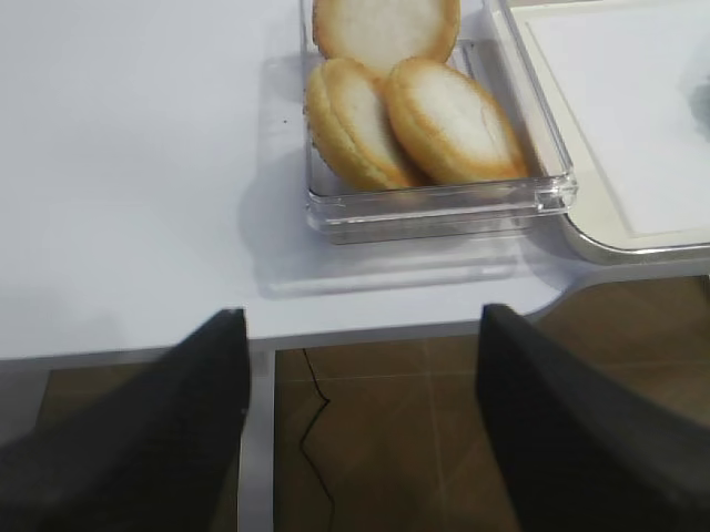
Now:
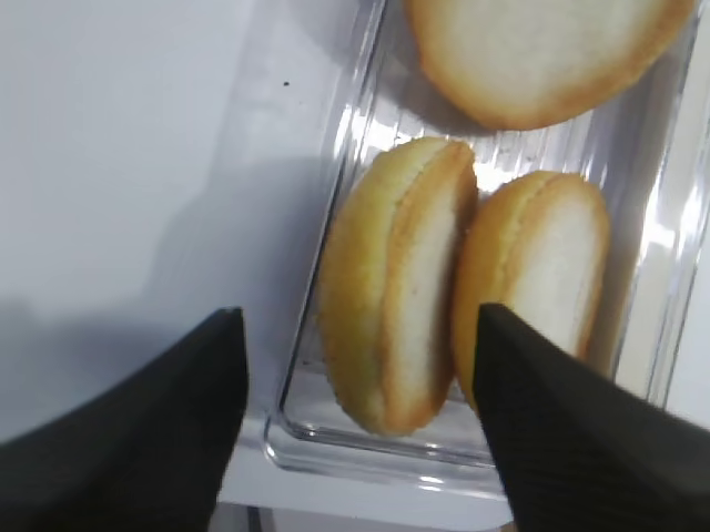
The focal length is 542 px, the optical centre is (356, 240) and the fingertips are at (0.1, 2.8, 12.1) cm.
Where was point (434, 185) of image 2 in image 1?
[346, 68]
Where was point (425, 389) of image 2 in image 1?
[387, 154]
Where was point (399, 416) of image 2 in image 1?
[368, 150]
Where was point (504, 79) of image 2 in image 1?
[387, 58]
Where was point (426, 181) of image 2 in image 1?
[339, 64]
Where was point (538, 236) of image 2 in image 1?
[417, 75]
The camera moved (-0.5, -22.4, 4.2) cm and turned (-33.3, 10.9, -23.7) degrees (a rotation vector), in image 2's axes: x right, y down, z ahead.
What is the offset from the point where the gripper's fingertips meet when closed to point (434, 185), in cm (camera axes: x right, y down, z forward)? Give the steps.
In image 1: (346, 68)
Lens distortion: small
With the camera's turn undone = (346, 68) rotated by (33.3, -10.9, 23.7) degrees = (406, -428)
Parallax in y = -428 - 185 = -613 px
Pixels from centre = -428 - 240 = -668 px
Depth = (focal length * move down - pixels from centre * move ahead) / parallax = (542 * (-22.4) - (-668) * 4.2) / (-613) = (-12140.8 - (-2805.6)) / (-613) = -9335.2 / (-613) = 15.2 cm
Right of the camera = (x - centre x) * depth / focal length = (434 - 356) * 15.2 / 542 = 2.2 cm
Down from the camera = (y - centre y) * depth / focal length = (185 - 240) * 15.2 / 542 = -1.5 cm
Offset = (right, down, depth) - fingertips = (2.2, -1.5, 15.2) - (0.1, 2.8, 12.1) = (2.1, -4.3, 3.1) cm
Is that point where the fingertips would close? no
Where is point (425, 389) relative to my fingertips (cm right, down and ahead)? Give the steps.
In image 1: (387, 154)
Lens distortion: small
With the camera's turn undone = (387, 154) rotated by (33.3, -10.9, 23.7) degrees = (400, -237)
Parallax in y = -237 - 389 = -626 px
Pixels from centre = -237 - 240 = -477 px
Depth = (focal length * move down - pixels from centre * move ahead) / parallax = (542 * (-22.4) - (-477) * 4.2) / (-626) = (-12140.8 - (-2003.4)) / (-626) = -10137.4 / (-626) = 16.2 cm
Right of the camera = (x - centre x) * depth / focal length = (425 - 356) * 16.2 / 542 = 2.1 cm
Down from the camera = (y - centre y) * depth / focal length = (389 - 240) * 16.2 / 542 = 4.5 cm
Offset = (right, down, depth) - fingertips = (2.1, 4.5, 16.2) - (0.1, 2.8, 12.1) = (2.0, 1.7, 4.1) cm
Is that point where the fingertips would close? no
